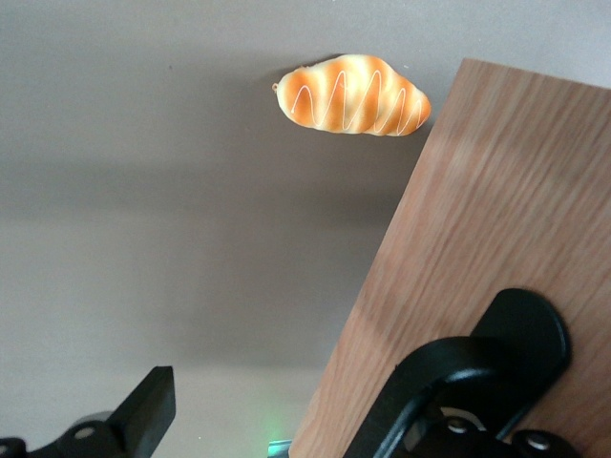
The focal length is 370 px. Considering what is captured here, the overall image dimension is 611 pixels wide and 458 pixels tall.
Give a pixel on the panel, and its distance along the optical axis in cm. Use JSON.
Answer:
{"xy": [477, 239], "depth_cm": 13.5}

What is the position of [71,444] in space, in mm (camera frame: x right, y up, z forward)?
(-62, -55, 97)

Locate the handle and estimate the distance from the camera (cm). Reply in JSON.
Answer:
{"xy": [525, 329], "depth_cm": 11.4}

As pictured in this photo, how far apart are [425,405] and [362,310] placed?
0.296ft

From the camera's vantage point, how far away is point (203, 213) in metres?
0.354

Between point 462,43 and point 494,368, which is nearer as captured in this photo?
point 494,368

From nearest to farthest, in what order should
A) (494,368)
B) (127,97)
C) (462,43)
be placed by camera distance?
(494,368) → (127,97) → (462,43)

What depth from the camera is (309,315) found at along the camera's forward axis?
45.2 cm

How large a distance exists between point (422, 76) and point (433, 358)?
28.3 centimetres

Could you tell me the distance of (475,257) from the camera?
135 millimetres

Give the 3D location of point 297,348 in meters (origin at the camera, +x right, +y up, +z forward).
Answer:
(-0.015, -0.148, 0.479)

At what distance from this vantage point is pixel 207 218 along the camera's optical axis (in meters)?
0.357

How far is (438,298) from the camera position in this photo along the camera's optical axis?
0.494 ft

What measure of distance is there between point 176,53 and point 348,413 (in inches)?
10.95

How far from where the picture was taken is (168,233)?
0.357m

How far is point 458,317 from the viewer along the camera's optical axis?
0.140 meters

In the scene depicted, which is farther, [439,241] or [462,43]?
[462,43]

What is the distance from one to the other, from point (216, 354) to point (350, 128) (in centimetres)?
31.6

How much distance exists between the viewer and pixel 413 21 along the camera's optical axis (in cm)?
30.3
